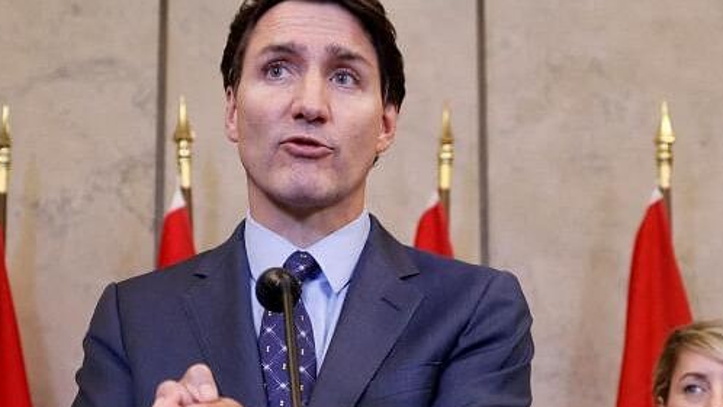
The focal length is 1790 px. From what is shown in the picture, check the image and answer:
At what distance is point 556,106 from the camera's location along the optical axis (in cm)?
449

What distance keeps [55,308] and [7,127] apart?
441 millimetres

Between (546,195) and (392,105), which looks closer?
(392,105)

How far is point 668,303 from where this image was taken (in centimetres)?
412

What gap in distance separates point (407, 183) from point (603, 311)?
0.57 metres

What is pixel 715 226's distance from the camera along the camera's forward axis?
4436mm

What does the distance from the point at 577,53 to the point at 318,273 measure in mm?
2670

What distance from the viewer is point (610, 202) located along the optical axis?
442 cm

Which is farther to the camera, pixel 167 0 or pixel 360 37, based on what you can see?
pixel 167 0

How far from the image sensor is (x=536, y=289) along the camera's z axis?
14.3ft

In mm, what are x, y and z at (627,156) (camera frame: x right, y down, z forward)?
(661, -116, 4473)

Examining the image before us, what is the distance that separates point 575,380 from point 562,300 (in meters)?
0.20

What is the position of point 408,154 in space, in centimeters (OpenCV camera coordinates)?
(11, -12, 438)

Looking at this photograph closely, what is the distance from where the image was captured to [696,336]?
3.15 m

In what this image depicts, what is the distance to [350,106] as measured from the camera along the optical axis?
198 centimetres

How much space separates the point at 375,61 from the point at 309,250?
225mm

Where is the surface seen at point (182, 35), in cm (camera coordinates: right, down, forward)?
(-44, -41, 443)

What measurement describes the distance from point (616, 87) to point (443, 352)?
107 inches

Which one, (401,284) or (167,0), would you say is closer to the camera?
(401,284)

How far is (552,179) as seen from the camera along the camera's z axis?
4.43 meters

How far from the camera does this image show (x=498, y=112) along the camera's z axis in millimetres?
4465
